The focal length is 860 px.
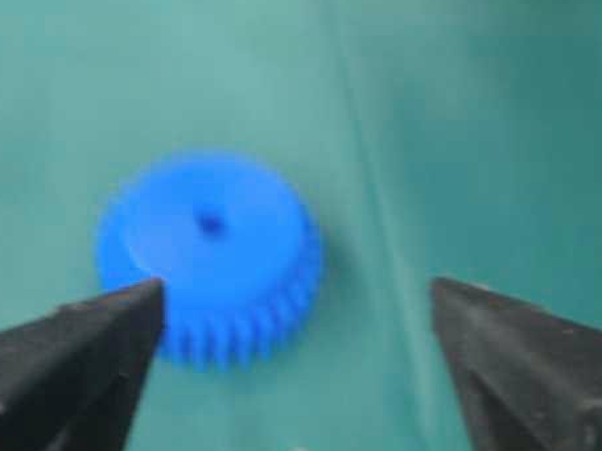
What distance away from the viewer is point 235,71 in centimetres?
47.9

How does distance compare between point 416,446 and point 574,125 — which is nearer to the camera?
point 416,446

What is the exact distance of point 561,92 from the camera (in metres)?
0.483

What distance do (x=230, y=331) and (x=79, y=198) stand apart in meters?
0.124

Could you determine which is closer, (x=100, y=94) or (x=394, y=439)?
(x=394, y=439)

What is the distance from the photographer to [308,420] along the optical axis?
341 millimetres

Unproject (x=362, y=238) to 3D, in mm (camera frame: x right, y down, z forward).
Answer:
(29, 6, 410)

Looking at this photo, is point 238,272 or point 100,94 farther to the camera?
point 100,94

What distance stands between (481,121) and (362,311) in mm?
150

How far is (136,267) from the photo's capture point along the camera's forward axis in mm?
330

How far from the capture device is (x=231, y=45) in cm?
49.0

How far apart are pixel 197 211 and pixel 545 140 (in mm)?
210

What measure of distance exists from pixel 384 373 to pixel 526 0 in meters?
0.285

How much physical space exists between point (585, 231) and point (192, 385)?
0.691 ft

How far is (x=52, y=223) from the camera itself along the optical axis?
0.403m

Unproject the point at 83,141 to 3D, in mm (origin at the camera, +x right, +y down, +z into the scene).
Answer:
(-110, -42, 438)

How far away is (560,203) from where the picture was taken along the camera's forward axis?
43.6 cm

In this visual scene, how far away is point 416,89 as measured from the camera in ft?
1.587

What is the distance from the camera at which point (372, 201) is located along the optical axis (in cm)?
42.9

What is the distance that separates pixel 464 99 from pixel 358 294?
154 mm

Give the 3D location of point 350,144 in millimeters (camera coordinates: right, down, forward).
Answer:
(26, -43, 452)
